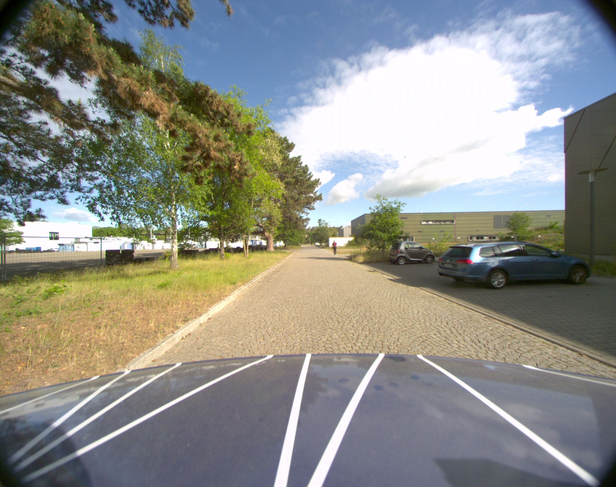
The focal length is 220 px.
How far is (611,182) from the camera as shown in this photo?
13391 mm

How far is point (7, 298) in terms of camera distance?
5.65 m

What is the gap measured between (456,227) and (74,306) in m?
83.6

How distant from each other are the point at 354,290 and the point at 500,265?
453 cm

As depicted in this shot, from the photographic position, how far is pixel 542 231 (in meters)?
51.5

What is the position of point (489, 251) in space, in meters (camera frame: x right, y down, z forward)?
(5.84, 0.18, 7.01)

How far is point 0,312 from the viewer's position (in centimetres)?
450

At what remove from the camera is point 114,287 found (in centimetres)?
676

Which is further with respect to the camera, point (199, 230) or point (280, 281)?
point (199, 230)

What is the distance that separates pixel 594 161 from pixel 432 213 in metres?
59.3

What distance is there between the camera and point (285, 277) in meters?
10.9

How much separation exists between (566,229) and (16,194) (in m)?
29.4

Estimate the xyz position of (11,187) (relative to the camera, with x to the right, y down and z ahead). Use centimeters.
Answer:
(-995, -196, 724)

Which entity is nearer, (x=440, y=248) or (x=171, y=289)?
(x=171, y=289)

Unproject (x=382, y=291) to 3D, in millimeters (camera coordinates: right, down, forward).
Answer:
(2454, 1548, 7288)

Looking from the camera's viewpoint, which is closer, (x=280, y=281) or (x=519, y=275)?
(x=519, y=275)

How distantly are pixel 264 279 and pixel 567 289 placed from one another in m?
11.1

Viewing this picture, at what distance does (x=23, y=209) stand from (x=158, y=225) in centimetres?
408

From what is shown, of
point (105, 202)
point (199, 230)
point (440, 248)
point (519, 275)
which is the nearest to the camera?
point (519, 275)

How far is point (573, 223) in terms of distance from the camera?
15330 millimetres

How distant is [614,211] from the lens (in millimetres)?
13211

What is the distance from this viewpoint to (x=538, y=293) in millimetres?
6616

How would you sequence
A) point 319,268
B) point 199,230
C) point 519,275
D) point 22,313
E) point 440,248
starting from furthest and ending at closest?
point 440,248
point 199,230
point 319,268
point 519,275
point 22,313
